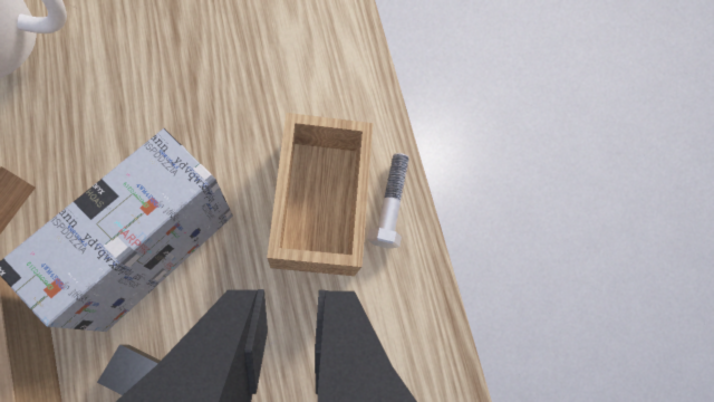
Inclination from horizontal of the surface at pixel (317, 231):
0°
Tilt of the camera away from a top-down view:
17°
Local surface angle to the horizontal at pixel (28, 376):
90°
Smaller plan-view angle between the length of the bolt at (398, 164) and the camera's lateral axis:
78°
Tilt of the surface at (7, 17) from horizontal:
85°
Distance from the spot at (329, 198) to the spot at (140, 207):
12.5 centimeters
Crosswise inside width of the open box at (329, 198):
4.2 centimeters
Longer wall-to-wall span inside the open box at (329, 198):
7.8 centimeters
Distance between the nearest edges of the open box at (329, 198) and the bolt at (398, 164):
0.5 centimeters
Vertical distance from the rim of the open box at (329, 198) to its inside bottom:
3.4 centimeters
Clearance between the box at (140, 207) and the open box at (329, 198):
2.8 centimeters
